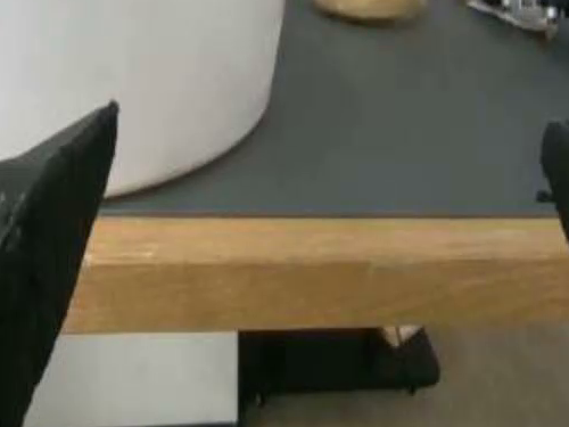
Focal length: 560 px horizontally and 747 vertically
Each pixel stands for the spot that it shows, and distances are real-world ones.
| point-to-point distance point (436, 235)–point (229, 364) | 96 cm. |
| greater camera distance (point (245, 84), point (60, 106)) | Point (245, 84). |
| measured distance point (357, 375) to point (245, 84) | 109 cm. |
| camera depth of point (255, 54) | 21 cm. |
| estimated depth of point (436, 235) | 20 cm. |
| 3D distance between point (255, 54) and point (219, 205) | 5 cm. |
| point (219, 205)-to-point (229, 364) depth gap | 92 cm. |
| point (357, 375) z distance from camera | 125 cm. |
